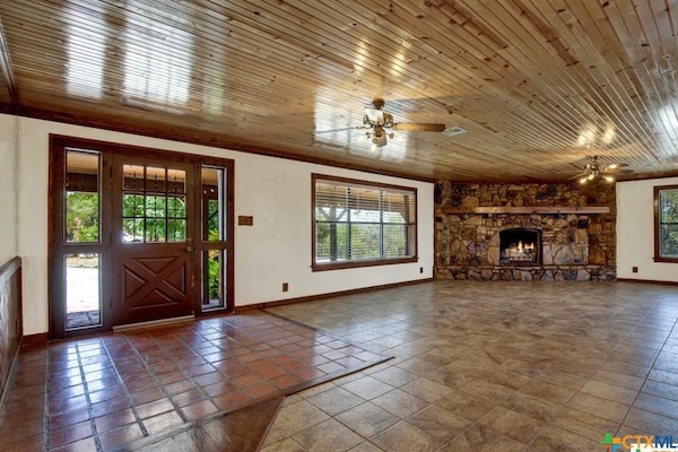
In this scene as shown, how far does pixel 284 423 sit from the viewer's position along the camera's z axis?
2.25 metres

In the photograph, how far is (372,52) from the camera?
8.51 ft

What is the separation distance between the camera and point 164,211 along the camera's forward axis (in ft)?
15.4

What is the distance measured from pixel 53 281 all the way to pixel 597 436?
16.2 feet

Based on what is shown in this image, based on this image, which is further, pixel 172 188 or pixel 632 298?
pixel 632 298

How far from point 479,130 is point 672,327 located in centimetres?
336

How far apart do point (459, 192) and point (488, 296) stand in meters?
3.08

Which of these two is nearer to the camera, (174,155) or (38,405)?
(38,405)

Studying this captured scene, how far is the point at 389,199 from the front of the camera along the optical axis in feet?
25.3

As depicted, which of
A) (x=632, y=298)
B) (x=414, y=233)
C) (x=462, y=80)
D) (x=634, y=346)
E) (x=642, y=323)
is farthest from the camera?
(x=414, y=233)

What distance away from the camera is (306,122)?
13.9 feet

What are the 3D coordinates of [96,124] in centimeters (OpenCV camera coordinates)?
(-274, -114, 413)

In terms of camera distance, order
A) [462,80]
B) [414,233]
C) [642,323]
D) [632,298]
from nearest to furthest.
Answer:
[462,80]
[642,323]
[632,298]
[414,233]

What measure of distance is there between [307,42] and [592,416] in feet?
10.1

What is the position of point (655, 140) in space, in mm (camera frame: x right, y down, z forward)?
(4326, -1164, 4940)

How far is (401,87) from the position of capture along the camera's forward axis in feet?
10.5

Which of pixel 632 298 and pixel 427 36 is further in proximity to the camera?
pixel 632 298

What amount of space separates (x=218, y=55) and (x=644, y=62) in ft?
10.3

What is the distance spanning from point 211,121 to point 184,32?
76.7 inches

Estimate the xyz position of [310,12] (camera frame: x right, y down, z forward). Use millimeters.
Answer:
(-171, -1266, 2165)

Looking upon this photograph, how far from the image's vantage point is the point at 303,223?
6062 millimetres

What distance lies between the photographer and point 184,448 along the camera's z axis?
6.55ft

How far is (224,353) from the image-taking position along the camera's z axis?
3.52 metres
